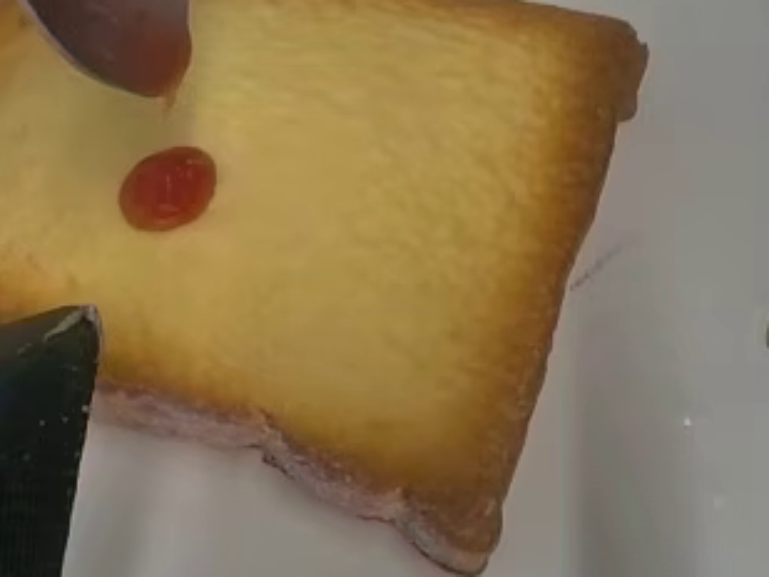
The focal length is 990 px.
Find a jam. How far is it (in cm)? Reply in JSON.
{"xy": [170, 185], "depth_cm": 17.4}
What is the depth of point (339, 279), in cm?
16.3
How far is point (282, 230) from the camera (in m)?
0.168
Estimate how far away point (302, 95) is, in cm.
18.5
